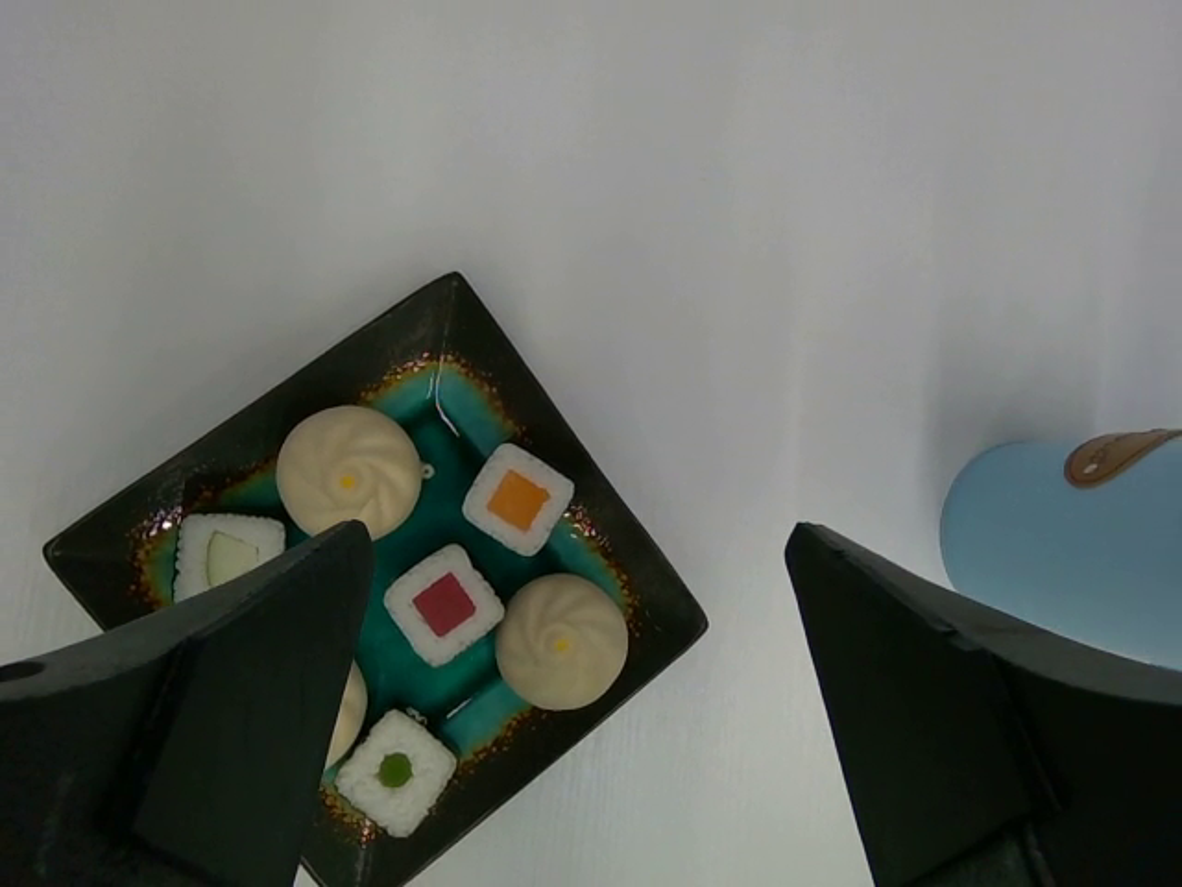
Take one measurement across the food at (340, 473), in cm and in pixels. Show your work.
Actual size ≈ 5.7 cm
Edge pixels: (277, 473), (422, 473)
Apparent size = 422 - 277 = 145 px
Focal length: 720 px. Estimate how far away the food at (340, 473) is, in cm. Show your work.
Distance = focal length × actual size / apparent size = 720 × 5.7 / 145 = 28.3 cm
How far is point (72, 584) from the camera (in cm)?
28.8
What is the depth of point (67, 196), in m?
0.31
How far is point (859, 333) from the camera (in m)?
0.39
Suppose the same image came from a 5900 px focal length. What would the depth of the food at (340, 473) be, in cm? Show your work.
Distance = focal length × actual size / apparent size = 5900 × 5.7 / 145 = 231.9 cm
